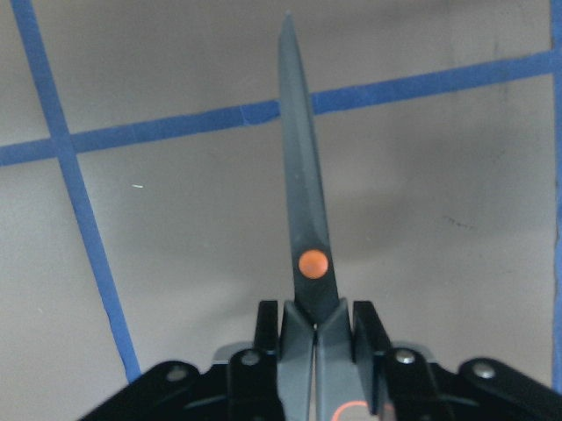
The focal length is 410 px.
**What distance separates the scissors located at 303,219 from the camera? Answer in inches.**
5.4 in

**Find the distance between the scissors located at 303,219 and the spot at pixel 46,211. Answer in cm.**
15.5 cm

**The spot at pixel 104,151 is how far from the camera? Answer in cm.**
20.7 cm

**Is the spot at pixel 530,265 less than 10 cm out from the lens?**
no

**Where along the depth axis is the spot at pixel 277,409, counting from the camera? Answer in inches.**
3.4 in

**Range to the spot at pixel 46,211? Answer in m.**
0.217 m

